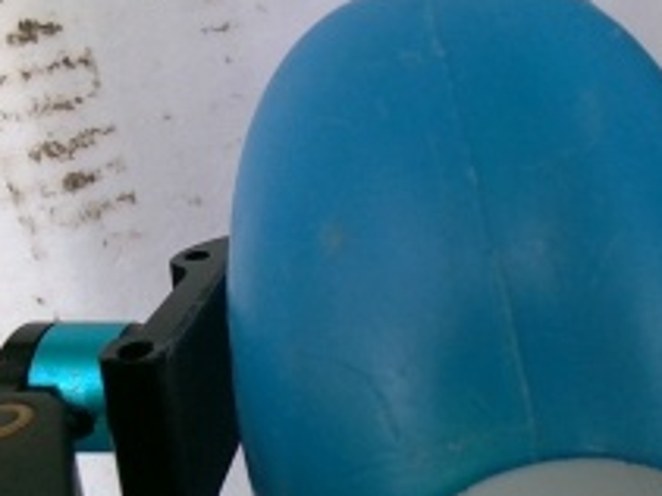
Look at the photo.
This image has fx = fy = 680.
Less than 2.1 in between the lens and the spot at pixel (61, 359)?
No
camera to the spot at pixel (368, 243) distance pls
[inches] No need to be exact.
Roughly 3 in
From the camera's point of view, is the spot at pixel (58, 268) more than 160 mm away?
Yes
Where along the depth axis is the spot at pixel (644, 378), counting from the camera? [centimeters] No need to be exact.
Roughly 6 cm
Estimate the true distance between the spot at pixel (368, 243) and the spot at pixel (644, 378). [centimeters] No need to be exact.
Roughly 3 cm
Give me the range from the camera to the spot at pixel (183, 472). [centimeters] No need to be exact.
Roughly 8 cm
